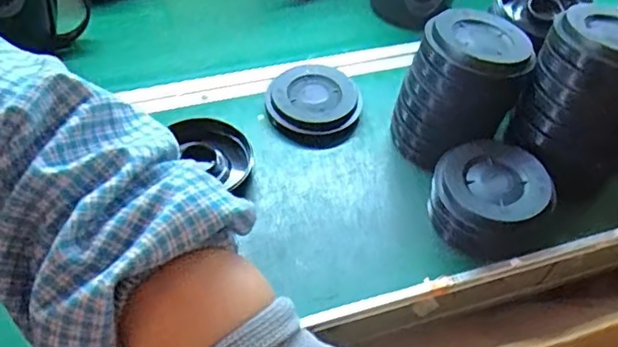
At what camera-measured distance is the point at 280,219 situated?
0.625 m

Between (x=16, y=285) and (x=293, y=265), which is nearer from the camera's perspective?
(x=16, y=285)

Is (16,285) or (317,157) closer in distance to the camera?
(16,285)

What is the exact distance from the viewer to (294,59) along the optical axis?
2.617ft

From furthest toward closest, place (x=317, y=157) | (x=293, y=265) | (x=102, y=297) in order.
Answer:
(x=317, y=157), (x=293, y=265), (x=102, y=297)

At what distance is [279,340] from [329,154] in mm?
491

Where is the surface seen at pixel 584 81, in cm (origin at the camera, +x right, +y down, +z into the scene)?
(29.1, -9.8, 60.1)

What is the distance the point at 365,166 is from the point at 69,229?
50.7 cm

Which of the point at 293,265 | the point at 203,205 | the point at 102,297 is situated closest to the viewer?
the point at 102,297

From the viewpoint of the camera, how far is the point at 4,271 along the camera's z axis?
0.710 feet

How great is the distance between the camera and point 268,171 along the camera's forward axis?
0.666 meters

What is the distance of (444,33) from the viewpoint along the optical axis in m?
0.641

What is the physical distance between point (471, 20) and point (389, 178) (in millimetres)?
203

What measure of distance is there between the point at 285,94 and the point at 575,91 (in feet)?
1.096

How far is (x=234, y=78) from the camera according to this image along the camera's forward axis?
763 millimetres

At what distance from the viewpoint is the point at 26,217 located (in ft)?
0.721

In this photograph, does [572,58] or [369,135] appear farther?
[369,135]

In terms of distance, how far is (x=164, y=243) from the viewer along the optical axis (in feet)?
0.660

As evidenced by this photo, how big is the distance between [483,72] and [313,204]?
0.237 m

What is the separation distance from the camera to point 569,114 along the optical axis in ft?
2.047

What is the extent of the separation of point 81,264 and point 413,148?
0.555 metres

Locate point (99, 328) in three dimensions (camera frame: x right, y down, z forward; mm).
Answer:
(-71, 53, 194)

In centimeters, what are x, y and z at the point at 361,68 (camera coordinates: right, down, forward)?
(7.4, -14.7, 79.6)
